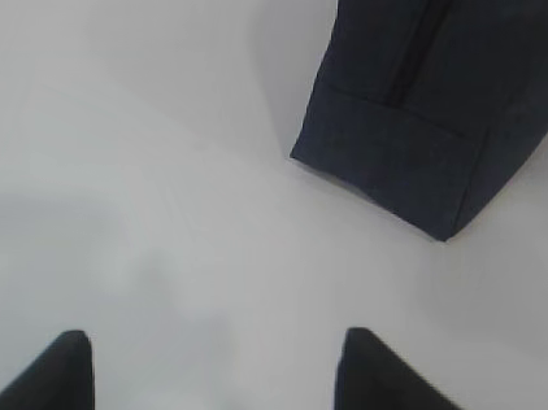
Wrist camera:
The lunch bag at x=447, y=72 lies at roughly 27 cm from the camera.
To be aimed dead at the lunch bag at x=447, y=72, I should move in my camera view up.
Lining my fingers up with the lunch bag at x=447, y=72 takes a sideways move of 10 cm to the right.
